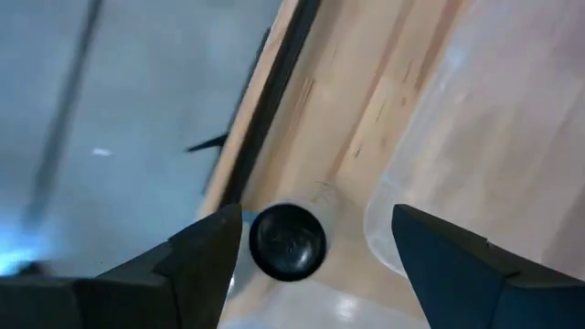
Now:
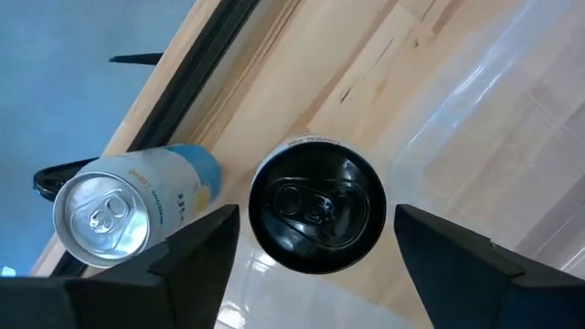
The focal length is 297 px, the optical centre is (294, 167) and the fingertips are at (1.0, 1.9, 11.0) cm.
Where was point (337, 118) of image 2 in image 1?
[355, 169]
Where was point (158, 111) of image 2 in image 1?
[230, 187]
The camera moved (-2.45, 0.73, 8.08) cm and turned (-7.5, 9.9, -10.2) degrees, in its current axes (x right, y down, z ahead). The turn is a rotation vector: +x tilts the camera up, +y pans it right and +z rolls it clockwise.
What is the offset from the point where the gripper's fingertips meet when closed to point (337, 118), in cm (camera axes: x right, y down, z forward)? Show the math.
Match in image 1: (355, 169)
Lens distortion: small
Without the rotation = (355, 169) rotated by (7.5, -9.9, 10.2) degrees = (305, 137)
Parallax in x = 305 − 337 = -32 px
Pixels from centre = 305 − 294 = 11 px
Depth = (focal length × move right − pixels from centre × move ahead) / parallax = (297 × (-2.45) − 11 × 8.08) / (-32) = (-727.65 − 88.88) / (-32) = -816.53 / (-32) = 25.5 cm
Right of the camera = (x − centre x) × depth / focal length = (337 − 294) × 25.5 / 297 = 3.7 cm
Down from the camera = (y − centre y) × depth / focal length = (118 − 167) × 25.5 / 297 = -4.2 cm
From the fingertips = (right, down, depth) − fingertips = (3.7, -4.2, 25.5) − (1.0, 1.9, 11.0) = (2.7, -6.1, 14.5) cm
If I closed now, would that point be between the fingertips? no
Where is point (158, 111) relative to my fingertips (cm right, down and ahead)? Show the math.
Match in image 1: (230, 187)
Lens distortion: small, but there's too little parallax to triangulate reliably
Depth ≈ 24.8 cm
Right of the camera = (x − centre x) × depth / focal length = (158 − 294) × 24.8 / 297 = -11.4 cm
Down from the camera = (y − centre y) × depth / focal length = (111 − 167) × 24.8 / 297 = -4.7 cm
From the fingertips = (right, down, depth) − fingertips = (-11.4, -4.7, 24.8) − (1.0, 1.9, 11.0) = (-12.4, -6.6, 13.8) cm
If I closed now, would that point be between the fingertips? no
